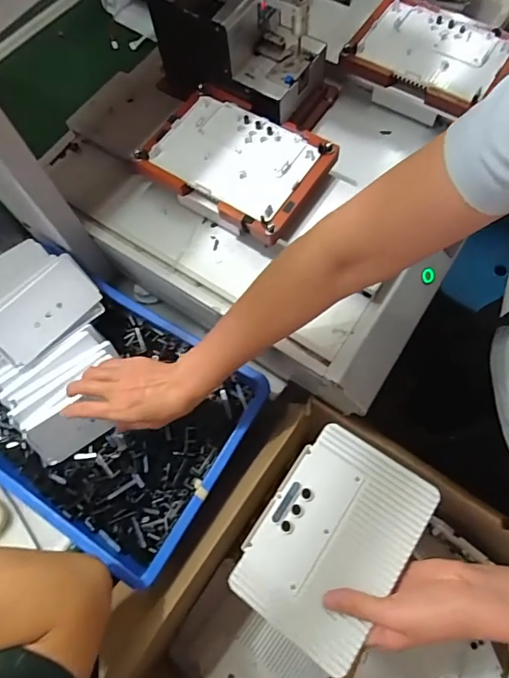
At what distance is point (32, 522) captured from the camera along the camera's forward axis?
0.646m

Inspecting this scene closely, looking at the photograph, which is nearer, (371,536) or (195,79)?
(371,536)

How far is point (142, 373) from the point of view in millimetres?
531

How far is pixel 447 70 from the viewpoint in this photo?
59.4 centimetres

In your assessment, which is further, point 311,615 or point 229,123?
point 229,123

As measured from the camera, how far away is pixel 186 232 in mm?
623

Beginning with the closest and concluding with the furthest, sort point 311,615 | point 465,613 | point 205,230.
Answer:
point 465,613 → point 311,615 → point 205,230

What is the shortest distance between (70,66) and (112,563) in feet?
3.100

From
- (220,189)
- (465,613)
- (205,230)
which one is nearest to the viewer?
(465,613)

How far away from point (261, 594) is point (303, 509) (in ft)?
0.282

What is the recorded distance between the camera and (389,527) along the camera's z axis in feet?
1.472

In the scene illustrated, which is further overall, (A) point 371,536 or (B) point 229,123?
(B) point 229,123

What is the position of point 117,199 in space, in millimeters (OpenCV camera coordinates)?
(-190, -195, 631)

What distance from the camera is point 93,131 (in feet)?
2.082

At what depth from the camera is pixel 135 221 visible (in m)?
0.628

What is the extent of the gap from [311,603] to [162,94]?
0.681 metres

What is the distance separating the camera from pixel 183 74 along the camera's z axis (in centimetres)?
63.4

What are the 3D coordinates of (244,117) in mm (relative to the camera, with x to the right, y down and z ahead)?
(-13, -293, 590)

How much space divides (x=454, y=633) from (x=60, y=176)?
27.56 inches

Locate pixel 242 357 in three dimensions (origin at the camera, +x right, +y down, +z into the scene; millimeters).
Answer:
(-12, 18, 472)

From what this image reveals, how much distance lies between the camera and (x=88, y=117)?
633 millimetres

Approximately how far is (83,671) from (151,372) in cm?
27.8

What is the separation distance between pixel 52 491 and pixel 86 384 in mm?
171
